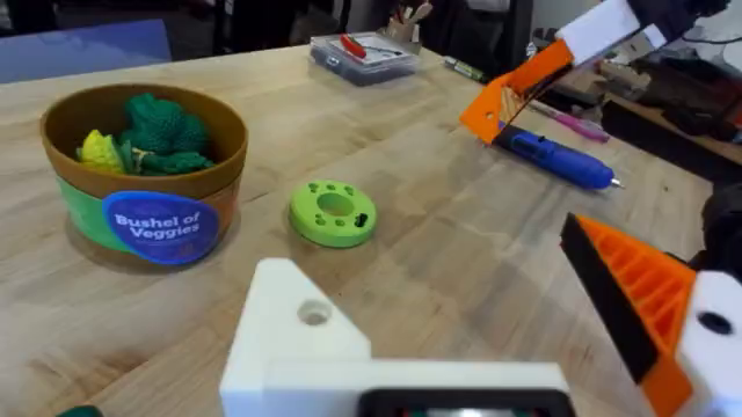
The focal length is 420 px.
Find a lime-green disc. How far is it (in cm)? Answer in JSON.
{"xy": [331, 209], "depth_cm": 44.3}
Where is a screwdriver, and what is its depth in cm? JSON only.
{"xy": [558, 158], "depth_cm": 63.5}
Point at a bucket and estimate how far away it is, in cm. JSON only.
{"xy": [155, 218], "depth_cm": 28.9}
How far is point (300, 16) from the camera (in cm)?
243.2
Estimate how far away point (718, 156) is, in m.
1.676
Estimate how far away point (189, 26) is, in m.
2.995
